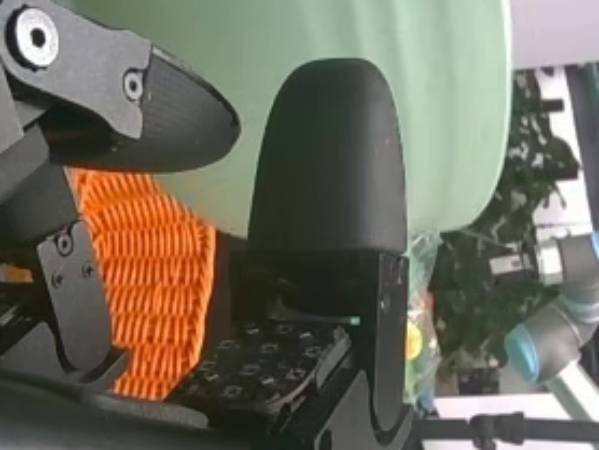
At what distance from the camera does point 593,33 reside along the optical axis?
9.494ft

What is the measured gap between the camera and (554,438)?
0.910 metres

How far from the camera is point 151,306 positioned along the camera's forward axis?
1.765ft

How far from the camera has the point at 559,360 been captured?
5.549 ft

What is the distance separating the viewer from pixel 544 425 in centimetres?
91.6

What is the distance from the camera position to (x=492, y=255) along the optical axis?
1.376 m

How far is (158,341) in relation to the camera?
52.0cm
